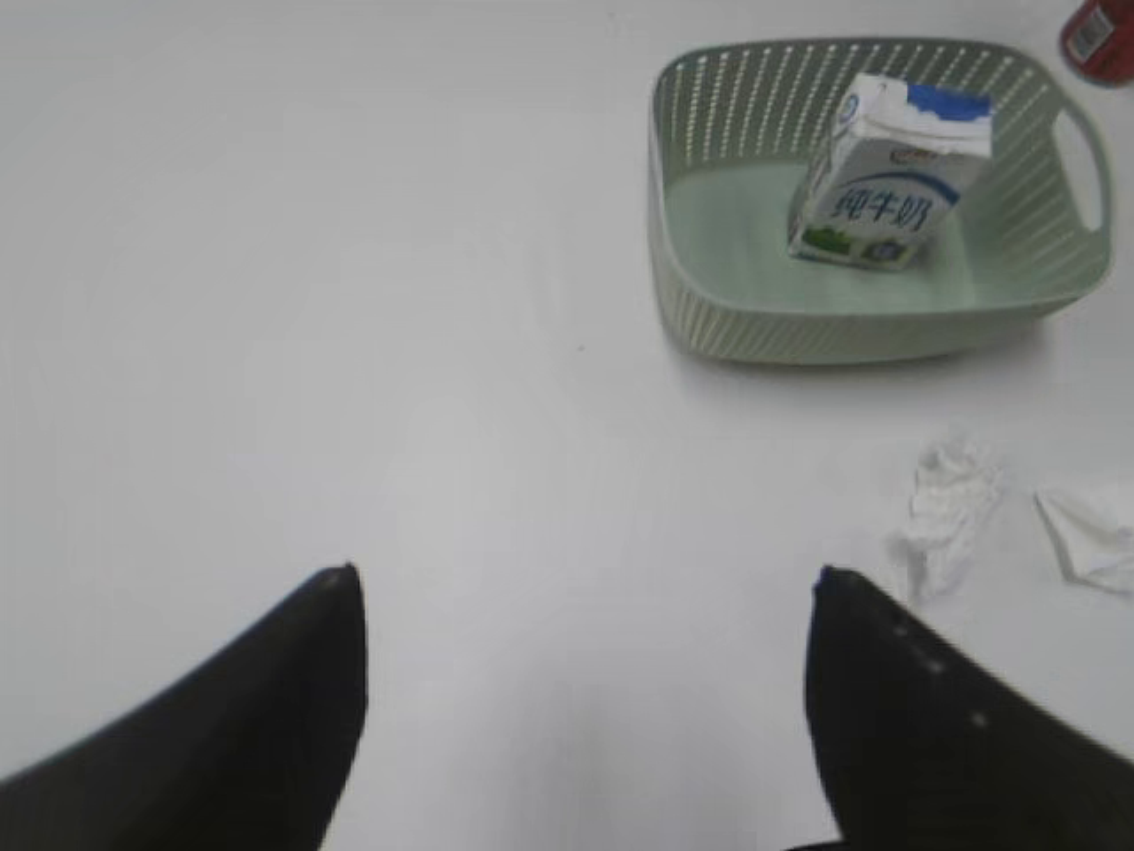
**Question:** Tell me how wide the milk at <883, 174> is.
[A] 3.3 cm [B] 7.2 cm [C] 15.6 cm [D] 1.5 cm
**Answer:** [B]

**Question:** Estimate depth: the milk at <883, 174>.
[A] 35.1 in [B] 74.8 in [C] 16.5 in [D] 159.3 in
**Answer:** [C]

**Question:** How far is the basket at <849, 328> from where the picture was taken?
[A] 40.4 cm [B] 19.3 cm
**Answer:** [A]

